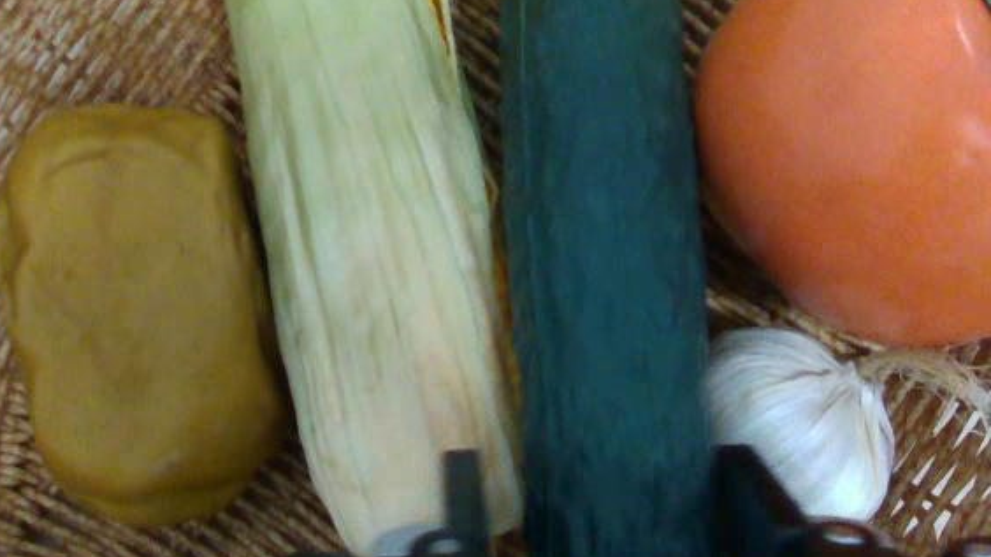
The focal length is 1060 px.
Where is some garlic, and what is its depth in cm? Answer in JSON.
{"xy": [798, 419], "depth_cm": 21.2}
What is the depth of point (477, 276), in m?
0.214
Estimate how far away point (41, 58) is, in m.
0.242
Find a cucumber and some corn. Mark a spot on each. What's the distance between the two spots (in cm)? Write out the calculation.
Cucumber: pixel (605, 278), depth: about 19.4 cm
Corn: pixel (368, 260), depth: about 21.2 cm
Gap across the image: about 4.5 cm
Depth gap = 21.2 - 19.4 = 1.8 cm
Straight-line distance = sqrt(gap across the image^2 + depth gap^2) = sqrt(4.5^2 + 1.8^2) = 4.8 cm
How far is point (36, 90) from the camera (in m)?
0.245
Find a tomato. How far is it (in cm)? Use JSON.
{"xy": [851, 137], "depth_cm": 18.9}
